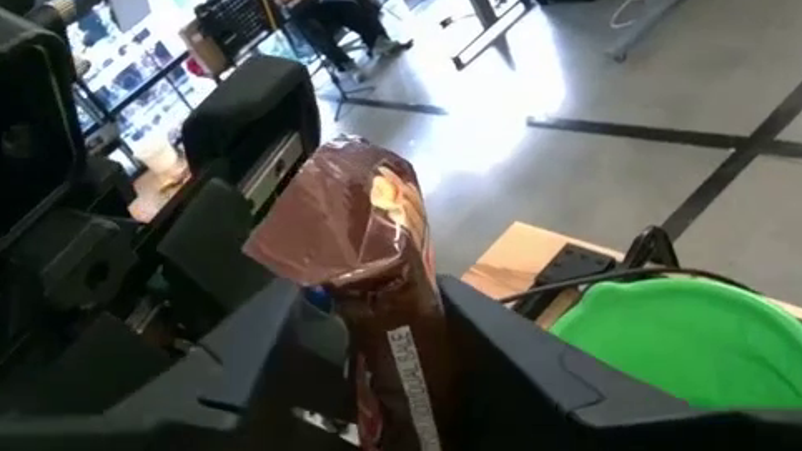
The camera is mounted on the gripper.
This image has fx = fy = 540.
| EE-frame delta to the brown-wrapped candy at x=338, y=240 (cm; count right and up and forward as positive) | [-1, 2, -1] |
